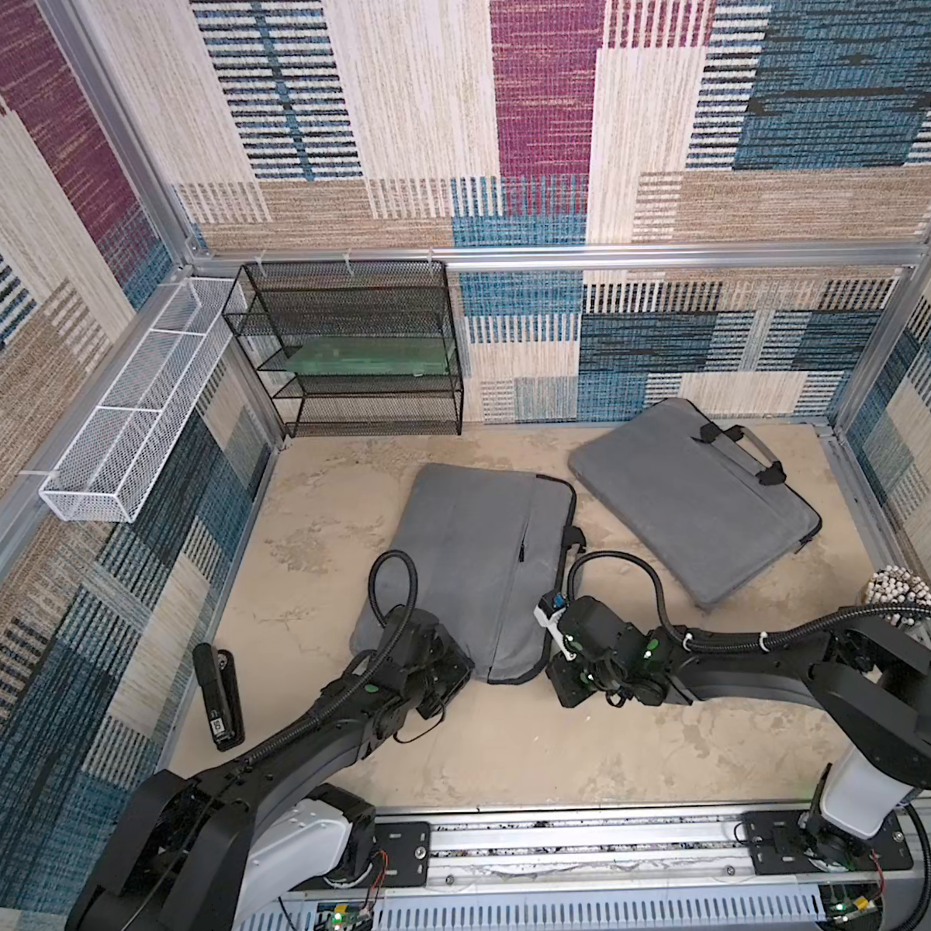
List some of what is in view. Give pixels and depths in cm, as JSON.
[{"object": "grey laptop bag with handles", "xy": [715, 517], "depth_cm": 103.6}]
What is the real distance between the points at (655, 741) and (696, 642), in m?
0.292
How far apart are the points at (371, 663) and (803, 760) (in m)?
0.608
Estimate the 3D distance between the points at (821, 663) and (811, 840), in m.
0.386
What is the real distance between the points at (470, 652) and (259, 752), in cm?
39.8
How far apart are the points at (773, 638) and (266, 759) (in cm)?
46.5
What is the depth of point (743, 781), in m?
0.808
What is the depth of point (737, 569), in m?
0.986
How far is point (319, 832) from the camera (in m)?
0.598
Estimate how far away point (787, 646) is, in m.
0.533
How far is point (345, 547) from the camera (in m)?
1.061
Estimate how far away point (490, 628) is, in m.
0.915
